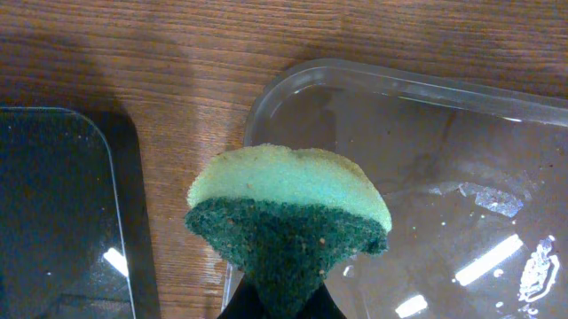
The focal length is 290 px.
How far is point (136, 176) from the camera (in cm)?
19.0
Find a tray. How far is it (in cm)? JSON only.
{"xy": [456, 144], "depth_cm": 18.4}
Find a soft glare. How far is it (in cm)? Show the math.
Location: (466, 276)
Opposite edges: (459, 281), (519, 239)
Span in the image = sqrt((519 - 459)^2 + (281 - 239)^2) = 73 px
True span ≈ 5.1 cm
Distance from the camera = focal length * true span / span in the image = 290 * 5.1 / 73 = 20.3 cm
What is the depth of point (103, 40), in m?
0.18
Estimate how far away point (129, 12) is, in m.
0.17
